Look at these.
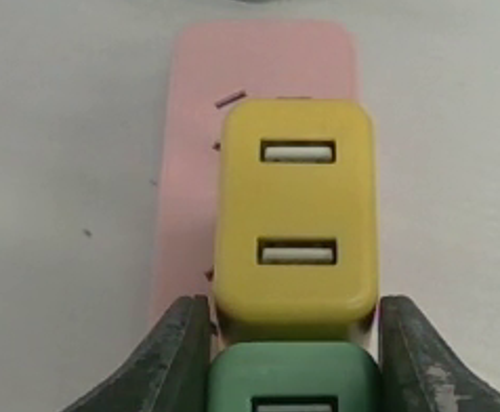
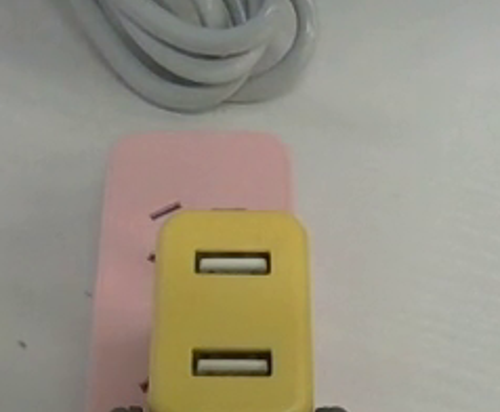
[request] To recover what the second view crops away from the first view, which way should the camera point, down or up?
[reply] down
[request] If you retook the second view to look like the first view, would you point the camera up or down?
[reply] down
